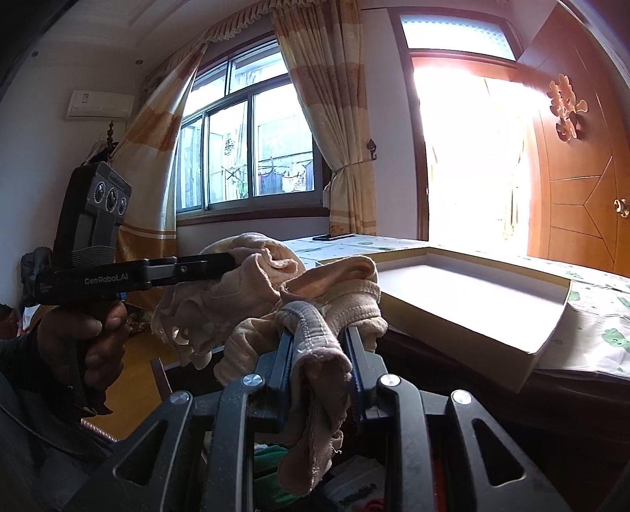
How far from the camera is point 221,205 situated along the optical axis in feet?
5.828

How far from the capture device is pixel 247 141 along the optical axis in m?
1.558

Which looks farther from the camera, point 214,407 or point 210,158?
point 210,158

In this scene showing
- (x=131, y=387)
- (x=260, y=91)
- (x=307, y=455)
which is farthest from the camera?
(x=260, y=91)

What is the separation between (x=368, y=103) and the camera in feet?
3.590

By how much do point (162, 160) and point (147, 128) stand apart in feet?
1.096

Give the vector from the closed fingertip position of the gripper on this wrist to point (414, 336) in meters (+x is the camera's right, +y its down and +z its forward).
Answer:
(0.077, 0.016, 0.050)

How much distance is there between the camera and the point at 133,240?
1.518m

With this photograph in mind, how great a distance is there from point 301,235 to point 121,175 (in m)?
1.554

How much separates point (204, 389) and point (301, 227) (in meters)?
1.260

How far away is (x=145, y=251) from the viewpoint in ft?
5.285

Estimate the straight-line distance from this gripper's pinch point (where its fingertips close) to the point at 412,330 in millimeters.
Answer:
92

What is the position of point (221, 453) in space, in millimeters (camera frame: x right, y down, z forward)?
(-26, 49, 47)

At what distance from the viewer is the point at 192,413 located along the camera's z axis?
6.2cm

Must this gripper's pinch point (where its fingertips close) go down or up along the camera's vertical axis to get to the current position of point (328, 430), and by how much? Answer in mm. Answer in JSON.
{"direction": "down", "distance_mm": 36}

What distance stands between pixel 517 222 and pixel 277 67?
2.853 metres

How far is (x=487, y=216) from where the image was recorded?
218.8 centimetres

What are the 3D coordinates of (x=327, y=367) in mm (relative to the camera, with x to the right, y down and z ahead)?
(3, 38, 90)

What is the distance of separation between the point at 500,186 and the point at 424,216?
1825 millimetres

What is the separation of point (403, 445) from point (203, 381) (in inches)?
10.63

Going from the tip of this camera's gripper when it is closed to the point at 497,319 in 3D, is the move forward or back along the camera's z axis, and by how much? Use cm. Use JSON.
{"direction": "forward", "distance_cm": 6.3}

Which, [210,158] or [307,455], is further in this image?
[210,158]

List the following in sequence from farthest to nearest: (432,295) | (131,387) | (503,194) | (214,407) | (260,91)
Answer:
(503,194) > (260,91) > (131,387) > (432,295) > (214,407)

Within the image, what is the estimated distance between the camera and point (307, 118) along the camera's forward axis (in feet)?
3.852

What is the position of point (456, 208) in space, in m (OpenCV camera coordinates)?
(1.548, -0.700, 2.323)

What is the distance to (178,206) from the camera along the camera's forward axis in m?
1.984

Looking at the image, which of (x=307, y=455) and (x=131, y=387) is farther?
(x=131, y=387)
